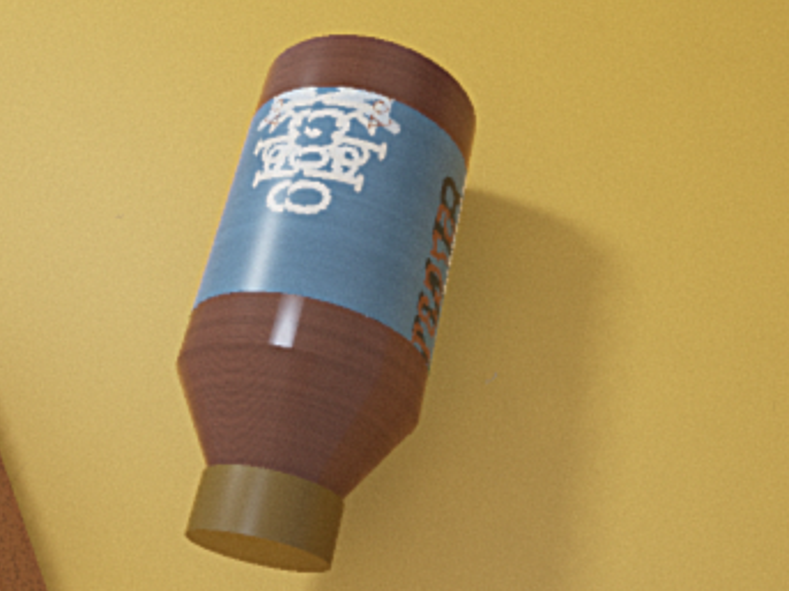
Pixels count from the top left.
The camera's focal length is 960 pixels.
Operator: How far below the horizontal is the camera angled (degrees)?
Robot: 58 degrees
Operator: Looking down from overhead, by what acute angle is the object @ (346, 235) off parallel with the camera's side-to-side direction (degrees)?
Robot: 79 degrees
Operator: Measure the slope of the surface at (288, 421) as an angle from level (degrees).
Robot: 38 degrees
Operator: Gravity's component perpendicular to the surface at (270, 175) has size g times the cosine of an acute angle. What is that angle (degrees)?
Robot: 16 degrees
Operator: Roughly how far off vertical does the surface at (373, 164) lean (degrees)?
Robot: 59 degrees
